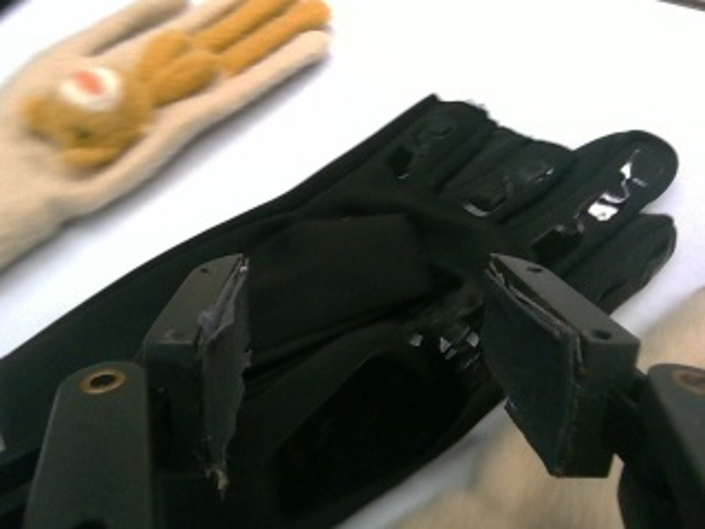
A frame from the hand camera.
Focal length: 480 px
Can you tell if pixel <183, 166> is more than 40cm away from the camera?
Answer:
no
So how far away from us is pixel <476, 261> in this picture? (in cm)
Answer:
13.1cm
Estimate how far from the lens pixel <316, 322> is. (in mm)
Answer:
116mm
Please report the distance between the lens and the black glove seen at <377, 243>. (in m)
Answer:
0.130m
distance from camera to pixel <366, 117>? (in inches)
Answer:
7.6in
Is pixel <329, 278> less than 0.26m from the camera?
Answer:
yes
